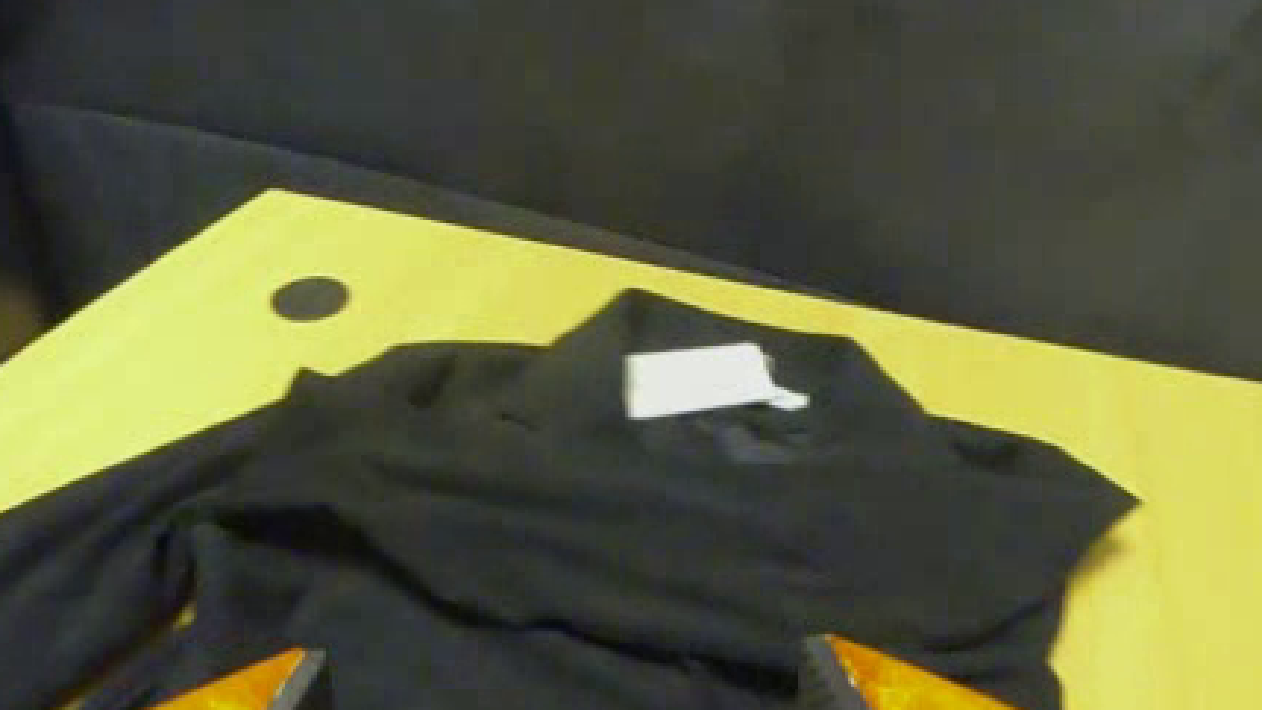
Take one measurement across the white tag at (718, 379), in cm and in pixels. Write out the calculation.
Real size ≈ 7.9 cm
Edges: (628, 385), (771, 376)
Size in pixels = √((771 - 628)² + (385 - 376)²) = 143 px
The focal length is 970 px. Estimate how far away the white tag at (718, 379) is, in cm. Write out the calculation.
Depth = focal length × real size / size in pixels = 970 × 7.9 / 143 = 53.6 cm
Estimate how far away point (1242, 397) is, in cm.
50.6
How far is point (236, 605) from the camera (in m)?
0.333
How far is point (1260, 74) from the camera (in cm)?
48.4
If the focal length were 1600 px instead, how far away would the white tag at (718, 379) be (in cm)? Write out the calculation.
Depth = focal length × real size / size in pixels = 1600 × 7.9 / 143 = 88.4 cm
